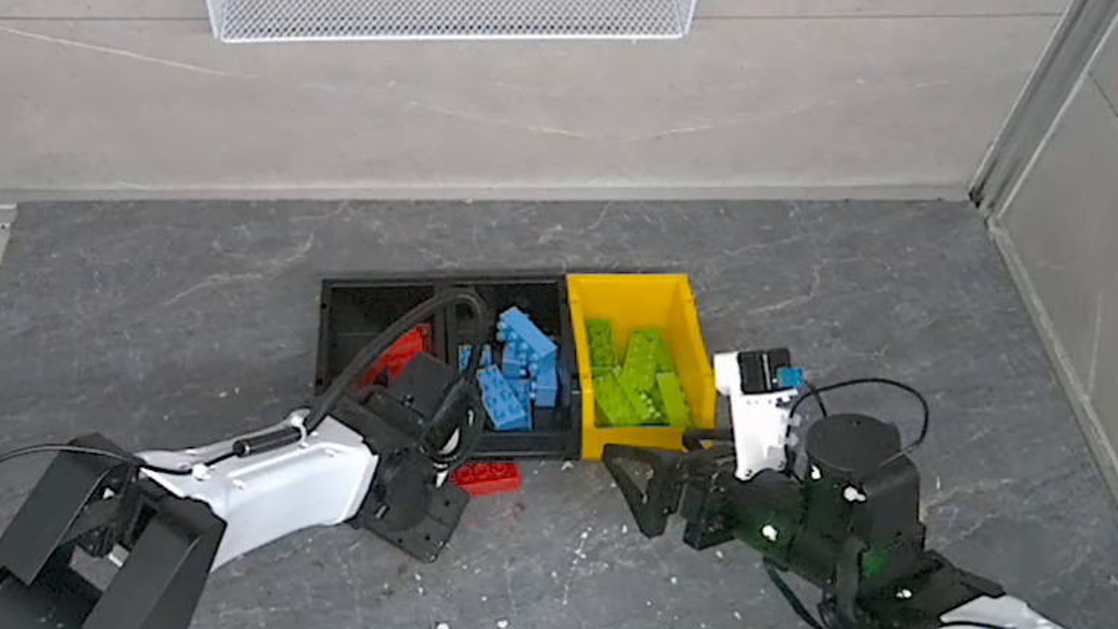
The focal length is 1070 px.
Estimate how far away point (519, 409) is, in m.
1.003
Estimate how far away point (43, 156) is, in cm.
124.2
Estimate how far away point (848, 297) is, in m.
1.147
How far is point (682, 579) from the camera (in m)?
0.935
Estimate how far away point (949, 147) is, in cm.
122.5
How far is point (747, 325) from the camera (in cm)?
112.0
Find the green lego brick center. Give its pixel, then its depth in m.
(626, 396), 1.034 m
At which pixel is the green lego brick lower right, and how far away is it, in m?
(675, 397), 1.019 m
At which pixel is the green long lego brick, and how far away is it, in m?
(645, 350), 1.055 m
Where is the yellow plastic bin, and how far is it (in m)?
(667, 304), 1.073 m
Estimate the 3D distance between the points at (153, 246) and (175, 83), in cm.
18.2
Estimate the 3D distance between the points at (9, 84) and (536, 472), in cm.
69.2
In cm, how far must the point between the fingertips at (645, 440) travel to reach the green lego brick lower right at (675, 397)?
17.2
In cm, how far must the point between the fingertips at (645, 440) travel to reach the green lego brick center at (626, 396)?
17.7
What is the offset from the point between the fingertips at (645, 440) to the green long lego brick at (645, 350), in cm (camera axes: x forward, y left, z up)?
19.6, -3.9, 6.1
